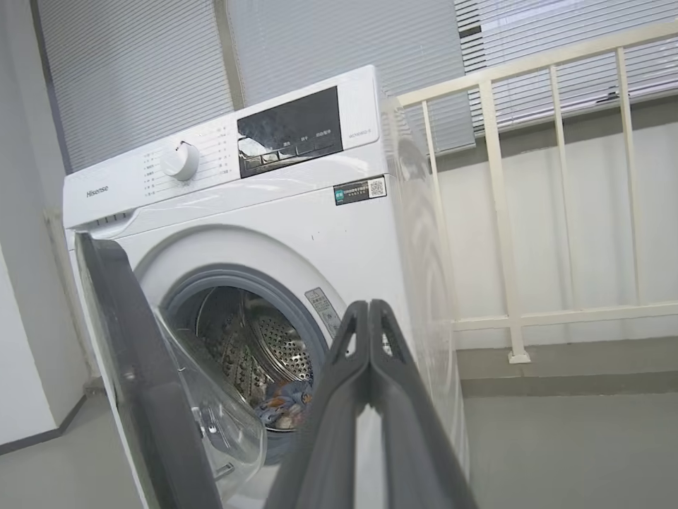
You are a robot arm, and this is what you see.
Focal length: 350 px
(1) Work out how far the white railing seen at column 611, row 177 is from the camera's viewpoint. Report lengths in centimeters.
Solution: 101.6 cm
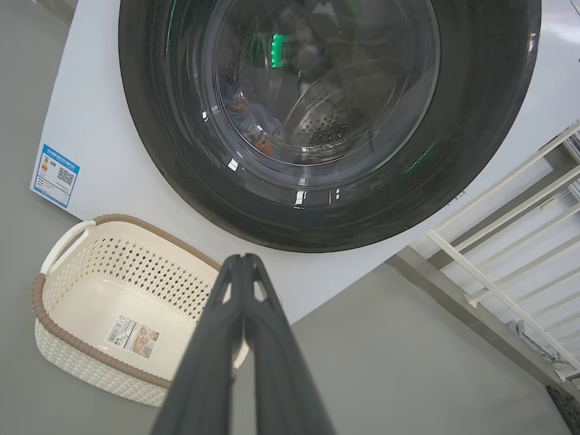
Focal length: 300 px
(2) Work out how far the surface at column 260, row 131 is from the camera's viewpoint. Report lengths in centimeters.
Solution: 44.4 cm
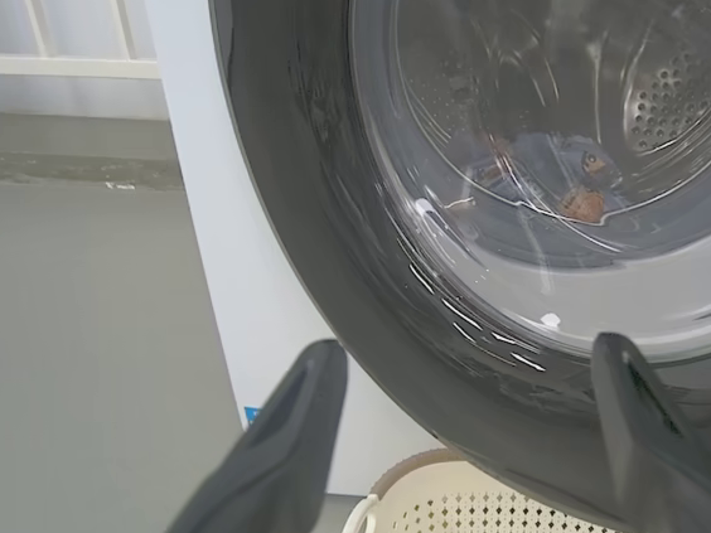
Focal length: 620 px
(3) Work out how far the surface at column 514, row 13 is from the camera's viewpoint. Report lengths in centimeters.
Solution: 40.6 cm
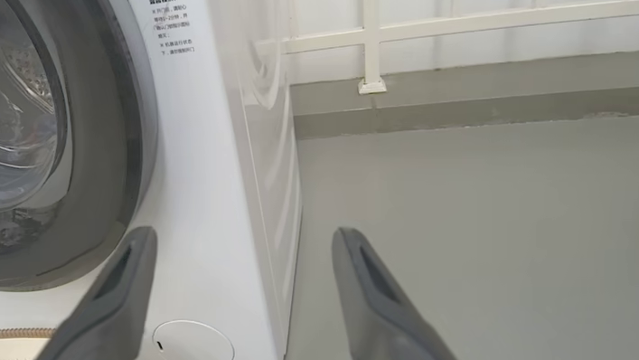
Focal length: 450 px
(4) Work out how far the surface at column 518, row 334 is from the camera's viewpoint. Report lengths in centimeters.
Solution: 64.0 cm
